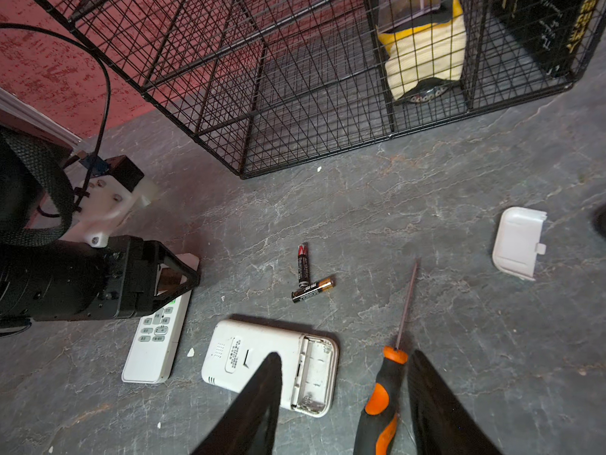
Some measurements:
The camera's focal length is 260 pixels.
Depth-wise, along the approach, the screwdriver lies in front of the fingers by 4.7 cm.
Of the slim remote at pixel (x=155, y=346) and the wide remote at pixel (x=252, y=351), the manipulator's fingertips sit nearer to the wide remote.
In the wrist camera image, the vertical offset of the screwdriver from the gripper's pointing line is 10.3 cm down.
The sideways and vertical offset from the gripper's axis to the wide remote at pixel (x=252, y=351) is 7.9 cm left and 11.9 cm down.
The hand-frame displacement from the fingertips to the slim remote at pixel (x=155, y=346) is 19.7 cm left, 14.8 cm down and 12.9 cm forward.
